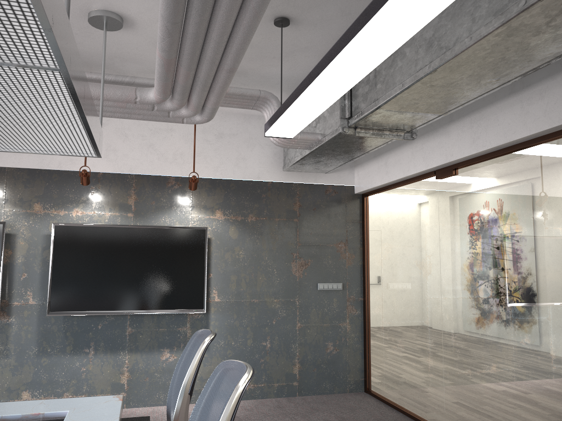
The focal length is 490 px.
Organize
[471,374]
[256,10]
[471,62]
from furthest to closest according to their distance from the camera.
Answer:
[471,374]
[471,62]
[256,10]

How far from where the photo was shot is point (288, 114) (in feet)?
9.82

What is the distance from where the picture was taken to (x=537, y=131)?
3.32 meters

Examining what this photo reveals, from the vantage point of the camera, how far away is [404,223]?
522 centimetres

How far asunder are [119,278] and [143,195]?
0.95 m

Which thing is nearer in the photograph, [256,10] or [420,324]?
[256,10]

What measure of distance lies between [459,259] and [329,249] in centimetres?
197

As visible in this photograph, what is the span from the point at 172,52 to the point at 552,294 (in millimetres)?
2944

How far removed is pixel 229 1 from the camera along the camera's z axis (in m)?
2.36

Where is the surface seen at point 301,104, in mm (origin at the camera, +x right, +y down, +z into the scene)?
(116, -609, 2807)

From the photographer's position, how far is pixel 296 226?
592cm

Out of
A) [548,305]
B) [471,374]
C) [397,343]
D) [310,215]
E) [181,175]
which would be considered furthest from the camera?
[310,215]

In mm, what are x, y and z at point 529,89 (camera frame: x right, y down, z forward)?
(1735, -845, 3400)

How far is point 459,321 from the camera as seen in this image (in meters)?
4.26

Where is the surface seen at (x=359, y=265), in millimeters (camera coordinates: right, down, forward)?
(978, 690, 6086)

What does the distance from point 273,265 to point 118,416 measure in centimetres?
340

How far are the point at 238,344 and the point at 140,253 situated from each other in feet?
4.98

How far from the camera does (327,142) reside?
456 cm

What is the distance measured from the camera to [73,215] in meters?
5.25

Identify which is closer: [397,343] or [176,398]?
[176,398]

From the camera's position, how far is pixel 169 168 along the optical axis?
5.58 metres

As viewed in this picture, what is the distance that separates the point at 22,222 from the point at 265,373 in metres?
3.13

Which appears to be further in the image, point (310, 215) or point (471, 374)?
point (310, 215)
